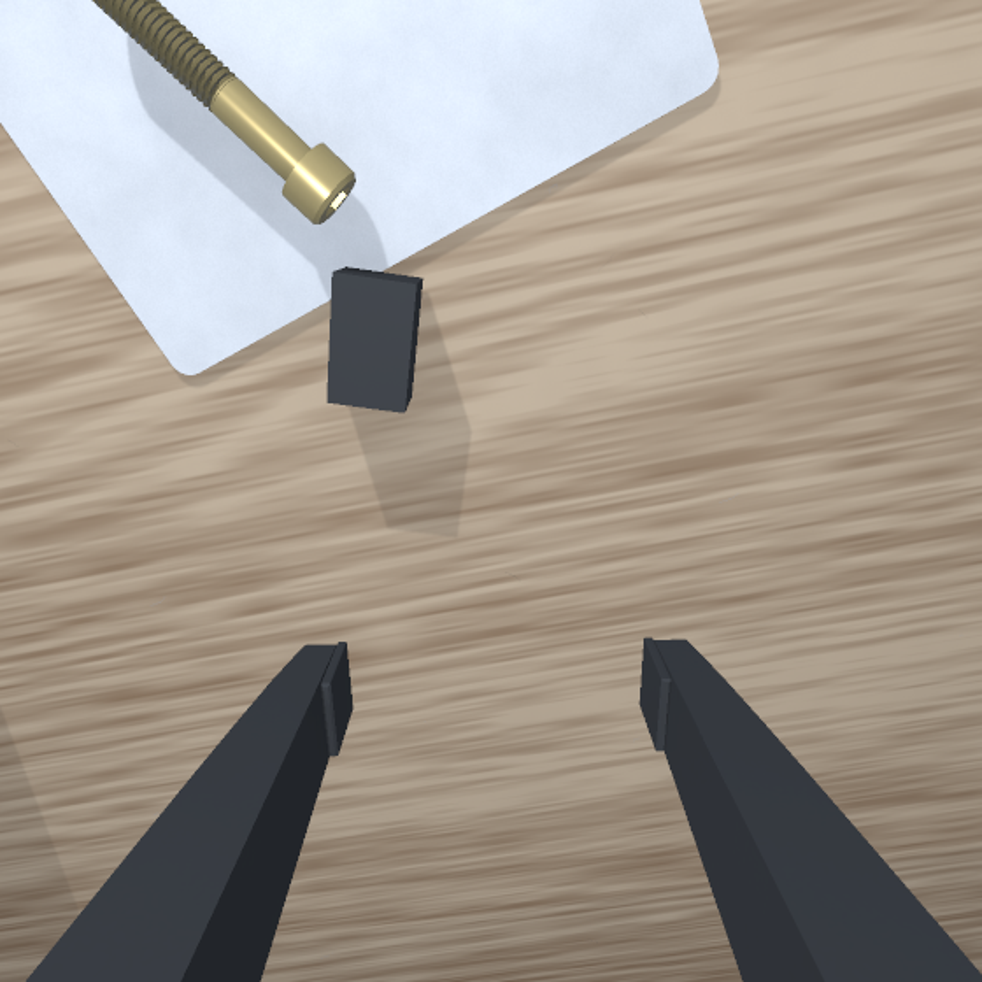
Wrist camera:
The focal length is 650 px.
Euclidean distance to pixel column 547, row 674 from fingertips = 0.23 meters
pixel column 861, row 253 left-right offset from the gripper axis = 0.15 meters to the right
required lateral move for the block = left
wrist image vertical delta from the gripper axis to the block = 0.06 meters up
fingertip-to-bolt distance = 0.22 meters
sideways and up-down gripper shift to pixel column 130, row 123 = 0.14 meters to the left; 0.13 meters up
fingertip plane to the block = 0.14 meters
